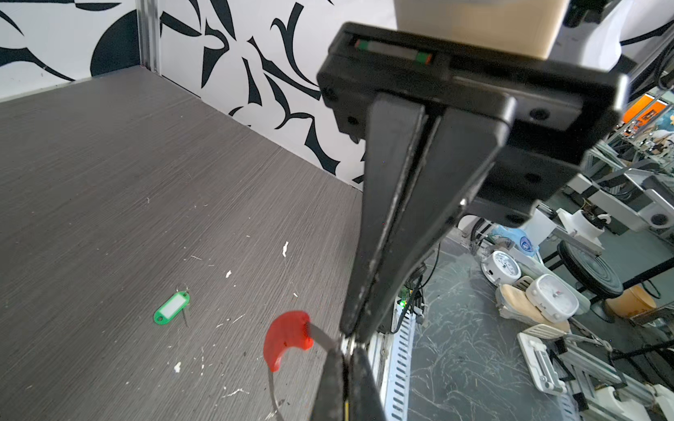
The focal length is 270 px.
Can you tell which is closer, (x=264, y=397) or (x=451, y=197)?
(x=451, y=197)

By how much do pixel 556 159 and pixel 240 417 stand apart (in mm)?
401

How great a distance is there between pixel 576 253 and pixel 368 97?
1735 millimetres

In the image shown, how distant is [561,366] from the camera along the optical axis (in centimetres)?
58.8

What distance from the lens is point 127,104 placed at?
2.038 ft

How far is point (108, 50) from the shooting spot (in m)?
0.67

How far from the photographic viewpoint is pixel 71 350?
32.2cm

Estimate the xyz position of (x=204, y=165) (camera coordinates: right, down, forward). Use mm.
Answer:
(-280, -90, 587)

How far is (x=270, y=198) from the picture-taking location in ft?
1.96

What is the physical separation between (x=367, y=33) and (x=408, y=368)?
0.48m

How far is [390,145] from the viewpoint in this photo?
92 mm

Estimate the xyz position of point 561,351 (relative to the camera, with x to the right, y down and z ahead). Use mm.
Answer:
(512, 301, 606)

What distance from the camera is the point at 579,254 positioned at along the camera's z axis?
133.6cm

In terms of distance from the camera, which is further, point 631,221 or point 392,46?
point 631,221

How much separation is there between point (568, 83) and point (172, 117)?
0.75 meters

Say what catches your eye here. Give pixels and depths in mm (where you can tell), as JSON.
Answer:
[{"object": "green key", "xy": [172, 308], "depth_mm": 383}, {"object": "thin grey keyring", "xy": [322, 337]}, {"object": "red key", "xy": [284, 342]}]

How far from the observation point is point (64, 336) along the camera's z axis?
327 mm

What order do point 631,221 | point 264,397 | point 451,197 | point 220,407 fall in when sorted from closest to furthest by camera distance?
point 451,197
point 220,407
point 264,397
point 631,221
